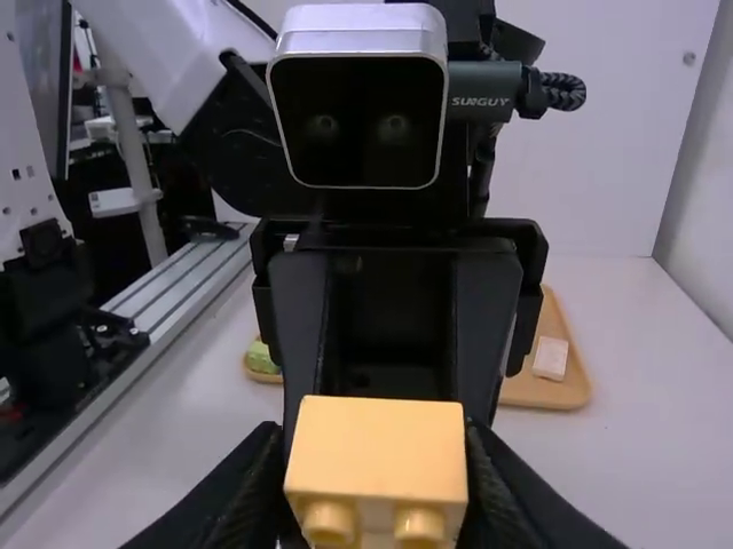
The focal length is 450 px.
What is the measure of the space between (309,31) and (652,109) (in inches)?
29.35

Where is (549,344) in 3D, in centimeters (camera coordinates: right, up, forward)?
(21.2, -7.6, 52.3)

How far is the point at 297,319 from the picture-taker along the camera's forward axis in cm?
12.2

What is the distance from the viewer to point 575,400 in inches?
17.86

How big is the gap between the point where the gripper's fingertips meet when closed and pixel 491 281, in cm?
5.8

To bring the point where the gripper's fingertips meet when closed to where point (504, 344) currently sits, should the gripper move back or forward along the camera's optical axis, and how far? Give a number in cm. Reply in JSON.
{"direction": "forward", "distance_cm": 2.1}

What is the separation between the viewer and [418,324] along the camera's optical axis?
14.7 centimetres

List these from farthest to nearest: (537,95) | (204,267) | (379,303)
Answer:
1. (204,267)
2. (379,303)
3. (537,95)

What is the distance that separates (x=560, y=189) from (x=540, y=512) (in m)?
0.769

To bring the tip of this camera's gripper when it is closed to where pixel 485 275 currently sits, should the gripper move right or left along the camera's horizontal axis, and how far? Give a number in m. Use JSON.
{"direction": "right", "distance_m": 0.033}

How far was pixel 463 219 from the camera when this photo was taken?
0.148 metres

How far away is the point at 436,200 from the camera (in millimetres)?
143

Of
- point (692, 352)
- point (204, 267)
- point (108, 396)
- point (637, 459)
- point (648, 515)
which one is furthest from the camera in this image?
point (204, 267)

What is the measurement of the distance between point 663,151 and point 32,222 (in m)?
0.813

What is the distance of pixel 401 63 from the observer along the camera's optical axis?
9.6cm

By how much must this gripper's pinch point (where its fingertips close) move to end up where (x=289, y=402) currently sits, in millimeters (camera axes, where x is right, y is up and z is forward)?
(-20, 5, 13)

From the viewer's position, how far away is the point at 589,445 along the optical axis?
0.406m

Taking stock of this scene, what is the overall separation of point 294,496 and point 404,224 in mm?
96

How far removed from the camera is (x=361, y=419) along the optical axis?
0.273 ft

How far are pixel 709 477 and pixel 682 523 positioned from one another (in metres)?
0.063

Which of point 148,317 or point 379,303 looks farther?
point 148,317

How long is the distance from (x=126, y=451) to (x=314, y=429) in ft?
1.367

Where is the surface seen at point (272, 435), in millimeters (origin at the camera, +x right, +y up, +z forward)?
(-18, -29, 85)

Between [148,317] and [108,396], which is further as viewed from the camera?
[148,317]

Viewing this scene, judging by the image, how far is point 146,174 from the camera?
106.5 centimetres

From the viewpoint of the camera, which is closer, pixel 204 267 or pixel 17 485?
pixel 17 485

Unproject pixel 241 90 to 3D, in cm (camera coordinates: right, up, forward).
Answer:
(-5.8, 8.7, 20.4)
